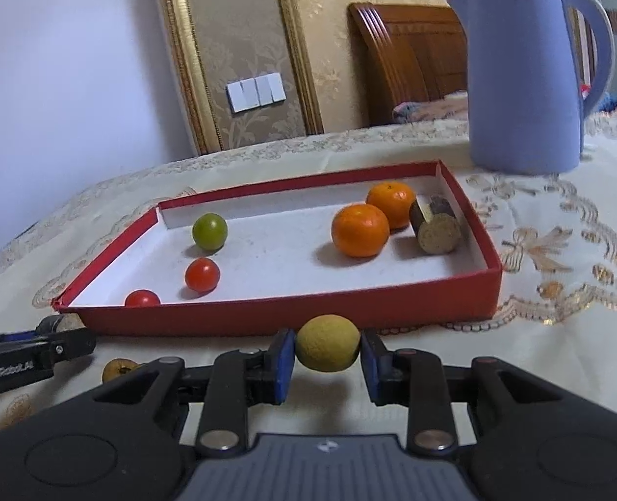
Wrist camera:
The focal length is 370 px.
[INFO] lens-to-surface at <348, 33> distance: 114 centimetres
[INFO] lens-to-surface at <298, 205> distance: 37 centimetres
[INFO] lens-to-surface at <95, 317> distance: 23 centimetres
